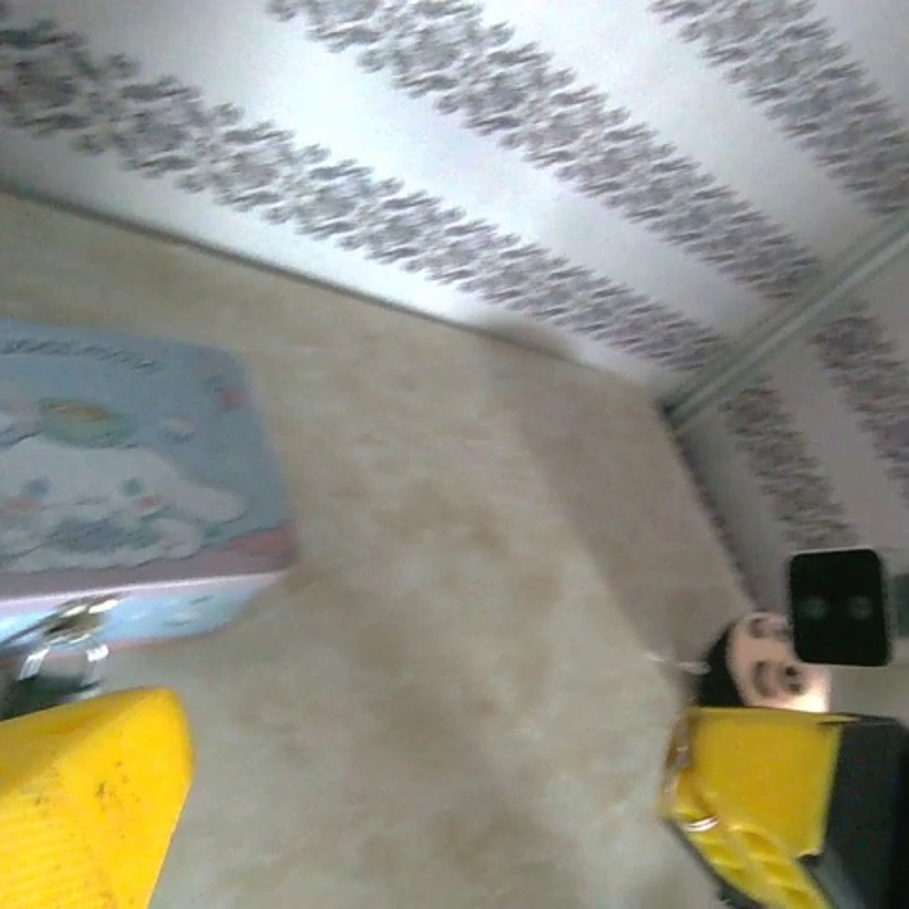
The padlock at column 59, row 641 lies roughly 28.0 centimetres from the fingertips.
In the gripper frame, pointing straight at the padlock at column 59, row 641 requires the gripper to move down.
